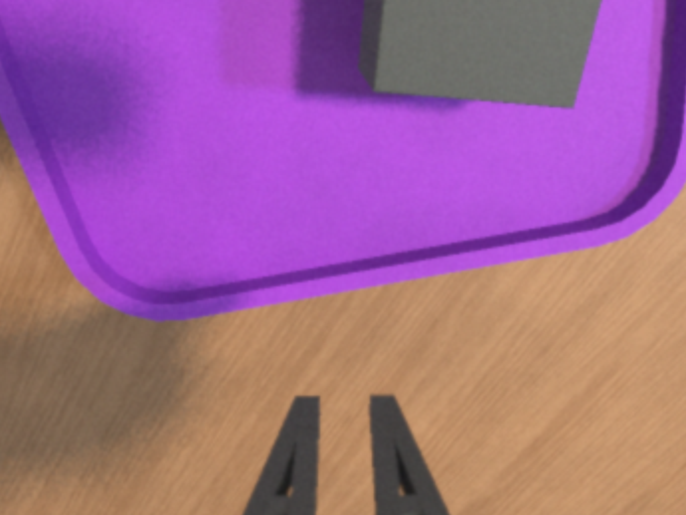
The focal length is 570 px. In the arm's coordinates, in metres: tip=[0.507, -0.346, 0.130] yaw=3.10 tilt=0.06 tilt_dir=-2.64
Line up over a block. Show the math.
Block: pixel (484, 14)
Spot straight below the gripper: (329, 224)
Offset right in the picture ≈ 0.031 m
Offset up in the picture ≈ 0.062 m
Picture right, in the arm's axes = (cos(yaw), sin(yaw)) = (cos(3.10), sin(3.10)) = (-0.999, 0.042)
Picture up, in the arm's axes = (-sin(yaw), cos(yaw)) = (-0.042, -0.999)
Move = offset right × picture right + offset up × picture up = 0.031 × (-0.999, 0.042) + 0.062 × (-0.042, -0.999) = (-0.034, -0.061) m
New position = tip + move = (0.507, -0.346) + (-0.034, -0.061) = (0.473, -0.407) m
Length of the move = √((-0.034)² + (-0.061)²) = 0.070 m
Lined up to begin with (within 0.02 m)? 0.070 ≥ 0.02, so no
